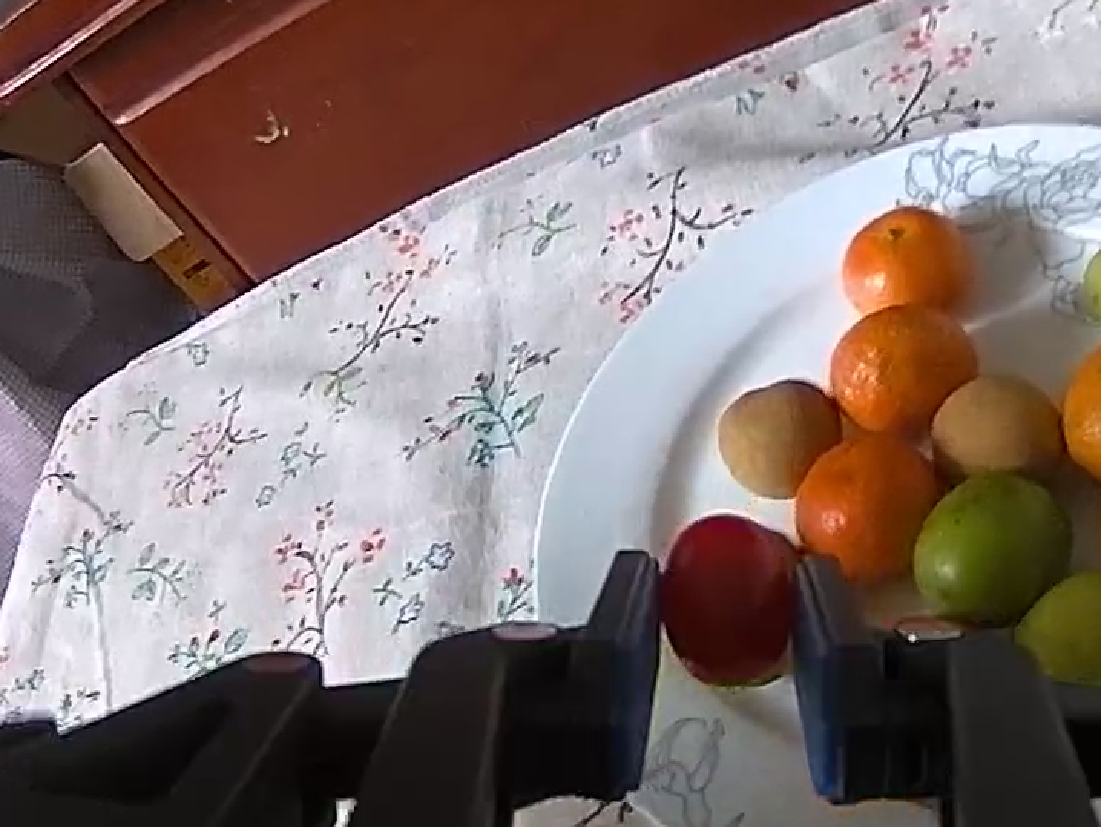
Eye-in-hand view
Operator: Sweeping your gaze from the left side of the picture, which of the dark red tomato at x=730, y=571 or the green fruit at x=994, y=543 would you notice earlier?
Robot: The dark red tomato.
Operator: Seen from the camera, which direction should I sweep my arm to get from the green fruit at x=994, y=543 over to the dark red tomato at x=730, y=571: left or right?
Robot: Left.
Operator: If a flash went off at the camera, which object would its light reach first, the dark red tomato at x=730, y=571 or the green fruit at x=994, y=543?
Robot: The dark red tomato.
Operator: Sorting items by how far they are from the camera, farthest first, does the green fruit at x=994, y=543 come after the dark red tomato at x=730, y=571?
Robot: No.
